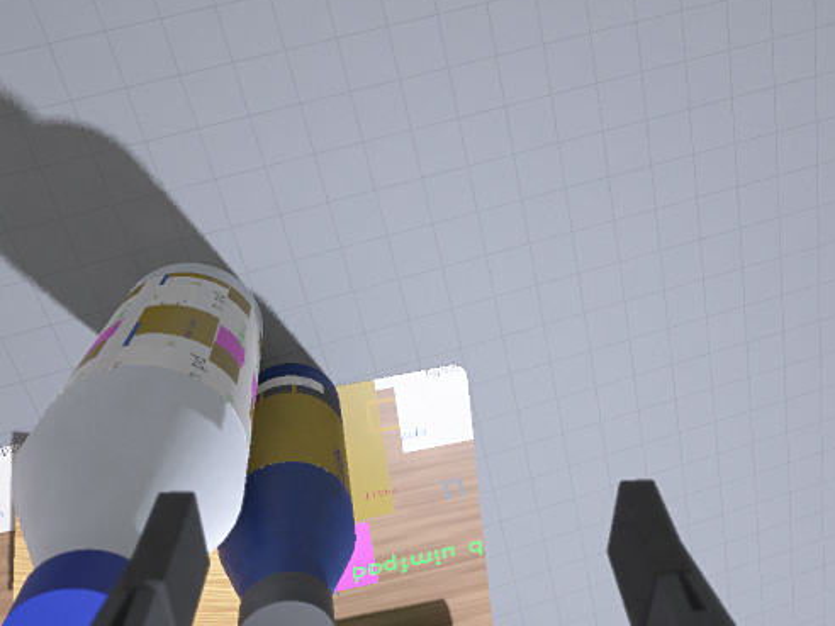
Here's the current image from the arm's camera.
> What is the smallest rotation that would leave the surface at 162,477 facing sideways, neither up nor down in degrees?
roughly 27°
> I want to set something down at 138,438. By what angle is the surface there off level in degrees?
roughly 63°
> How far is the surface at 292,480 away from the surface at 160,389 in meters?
roughly 0.067 m
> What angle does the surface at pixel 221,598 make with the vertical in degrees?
roughly 90°
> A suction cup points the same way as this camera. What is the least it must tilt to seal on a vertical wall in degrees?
roughly 68°
